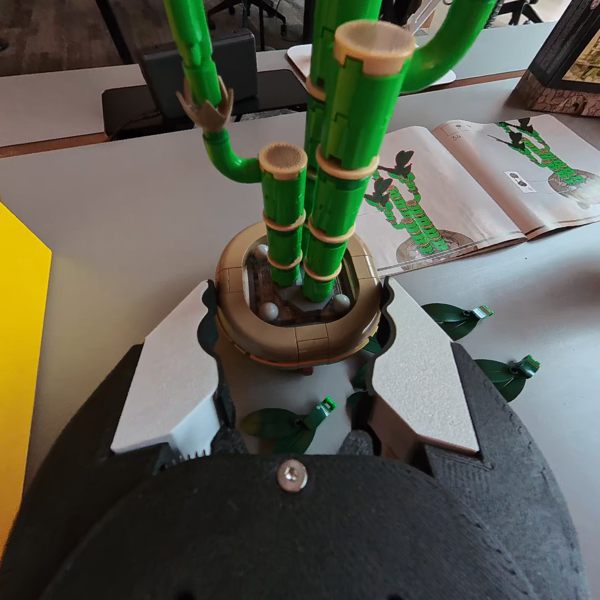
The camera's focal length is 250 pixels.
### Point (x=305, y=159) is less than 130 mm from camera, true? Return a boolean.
true

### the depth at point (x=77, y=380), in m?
0.161

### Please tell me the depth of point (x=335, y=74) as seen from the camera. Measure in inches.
2.1

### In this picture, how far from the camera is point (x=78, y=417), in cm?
6.5

